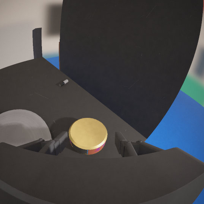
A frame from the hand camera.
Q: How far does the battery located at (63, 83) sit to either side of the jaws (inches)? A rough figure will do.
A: left 5
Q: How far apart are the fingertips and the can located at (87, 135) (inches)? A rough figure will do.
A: 2
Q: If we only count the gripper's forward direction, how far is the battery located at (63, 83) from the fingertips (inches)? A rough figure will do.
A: 10
